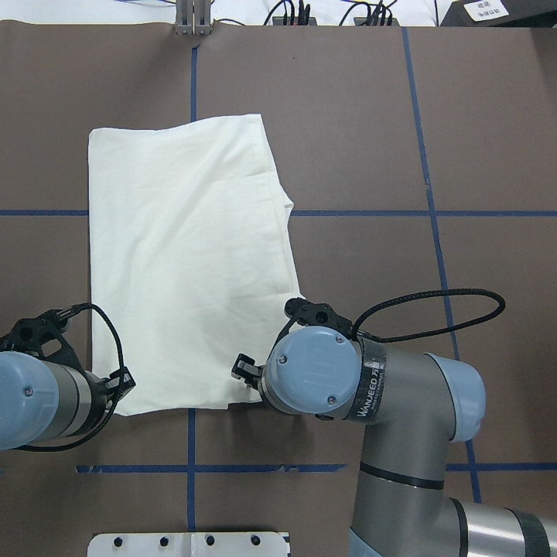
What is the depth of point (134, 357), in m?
0.794
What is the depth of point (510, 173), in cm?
93.3
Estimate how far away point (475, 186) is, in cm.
92.8
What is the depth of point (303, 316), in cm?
64.6
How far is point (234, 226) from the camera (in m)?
0.887
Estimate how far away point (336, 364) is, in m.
0.472
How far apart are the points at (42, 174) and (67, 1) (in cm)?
51.6
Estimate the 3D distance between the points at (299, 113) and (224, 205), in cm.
23.5
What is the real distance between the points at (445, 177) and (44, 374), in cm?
77.2
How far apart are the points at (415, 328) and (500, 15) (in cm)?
73.3
